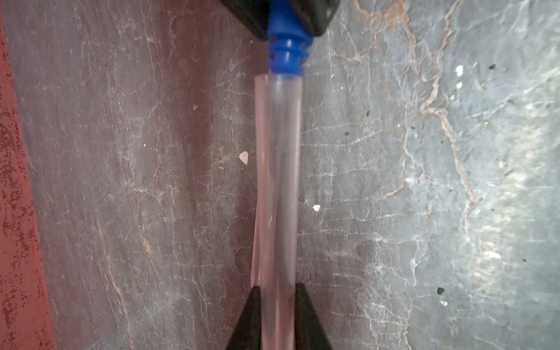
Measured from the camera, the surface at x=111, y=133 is 0.23 metres away.
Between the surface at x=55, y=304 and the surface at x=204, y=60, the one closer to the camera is the surface at x=204, y=60.
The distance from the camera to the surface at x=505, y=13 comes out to 0.09 metres.
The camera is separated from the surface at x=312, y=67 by 0.13 metres.
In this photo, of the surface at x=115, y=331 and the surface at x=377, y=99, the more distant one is the surface at x=115, y=331.
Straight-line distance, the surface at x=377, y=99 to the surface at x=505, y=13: 0.05 metres.
